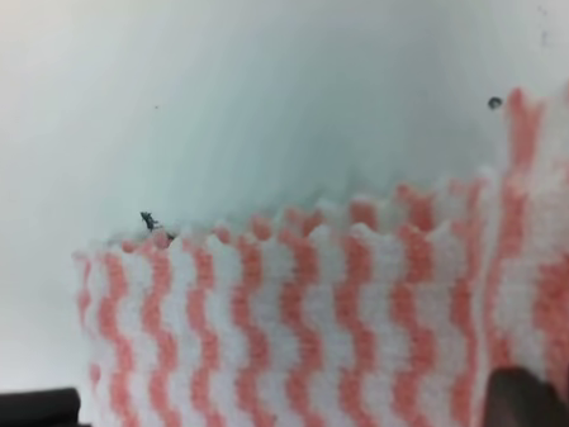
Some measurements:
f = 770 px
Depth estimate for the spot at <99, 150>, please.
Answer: The depth is 24.0 cm.
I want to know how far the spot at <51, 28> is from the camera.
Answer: 24.9 cm or so.
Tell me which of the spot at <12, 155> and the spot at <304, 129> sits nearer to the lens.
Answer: Closer: the spot at <304, 129>
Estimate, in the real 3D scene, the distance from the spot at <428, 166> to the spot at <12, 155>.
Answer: Roughly 13.7 cm in a straight line.
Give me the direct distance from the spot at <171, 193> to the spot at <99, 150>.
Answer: 2.9 cm
